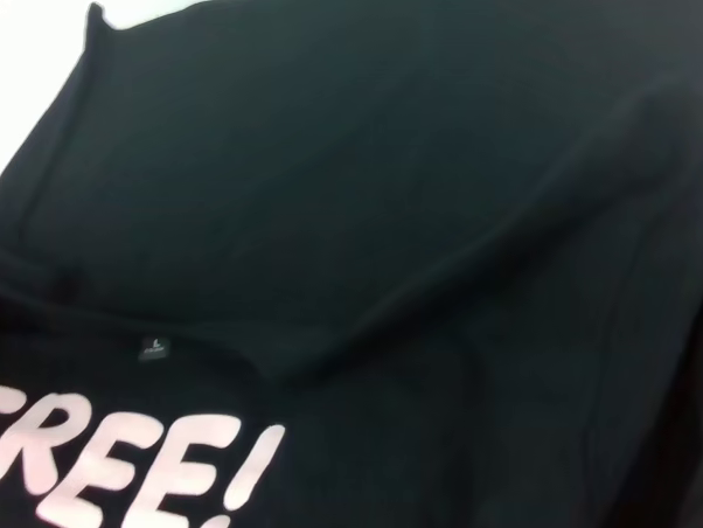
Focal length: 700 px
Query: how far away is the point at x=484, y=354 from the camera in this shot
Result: Depth: 26.6 centimetres.
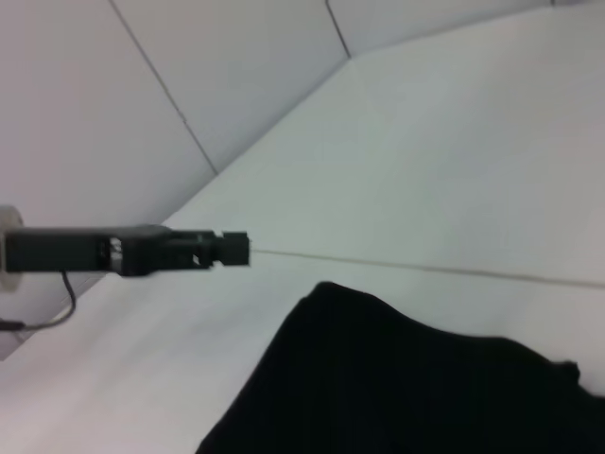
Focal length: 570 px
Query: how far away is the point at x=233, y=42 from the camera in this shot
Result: Depth: 98.6 centimetres.
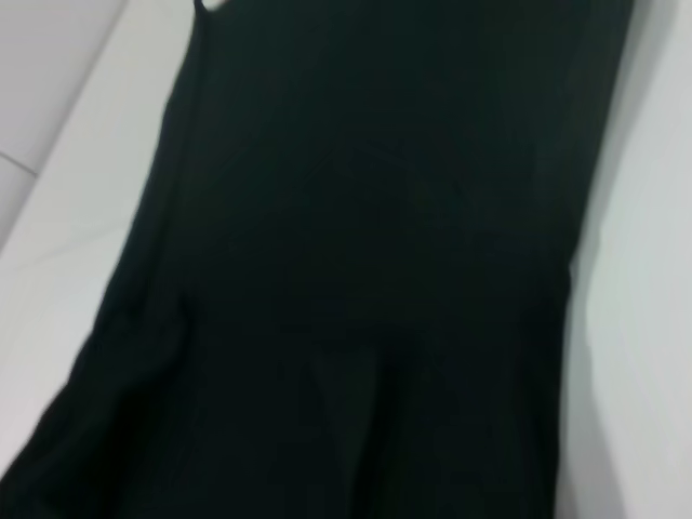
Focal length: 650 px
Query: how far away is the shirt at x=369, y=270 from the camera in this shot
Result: Depth: 36.9 centimetres.
